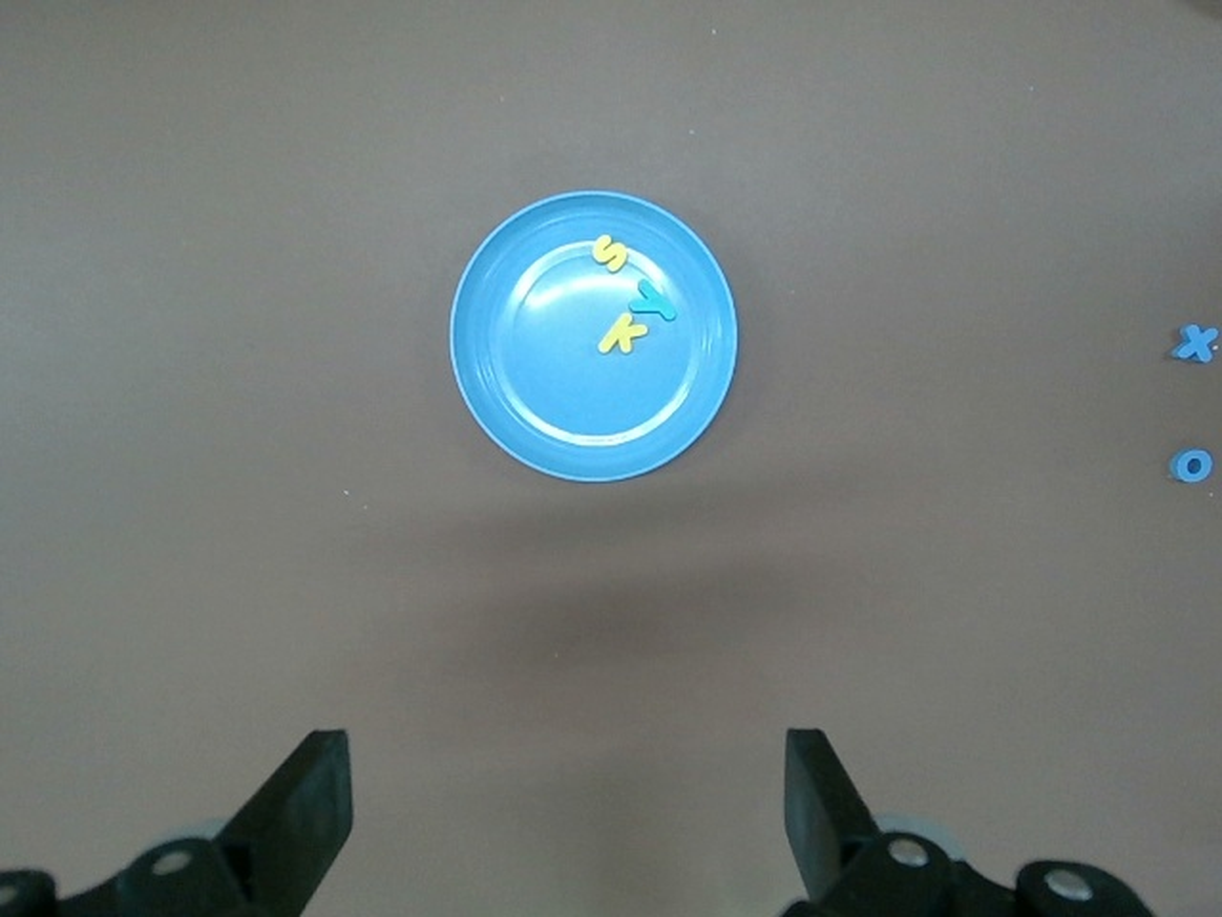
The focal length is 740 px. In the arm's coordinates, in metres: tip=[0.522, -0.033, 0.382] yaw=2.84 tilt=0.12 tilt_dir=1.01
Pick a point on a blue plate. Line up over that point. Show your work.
Blue plate: pixel (592, 323)
Where the gripper would land: (619, 446)
Gap right in the image ~ -0.018 m
Gap up in the image ~ 0.087 m
Image right, in the arm's axes = (cos(yaw), sin(yaw)) = (cos(2.84), sin(2.84)) = (-0.955, 0.297)
Image up, in the arm's axes = (-sin(yaw), cos(yaw)) = (-0.297, -0.955)
Move = gap right * image right + gap up * image up = -0.018 * (-0.955, 0.297) + 0.087 * (-0.297, -0.955) = (-0.009, -0.088) m
Target = tip + move = (0.522, -0.033) + (-0.009, -0.088) = (0.513, -0.121) m
Length of the move = sqrt((-0.009)**2 + (-0.088)**2) = 0.088 m
Lined up before the move (within 0.02 m)? 0.088 >= 0.02, so no
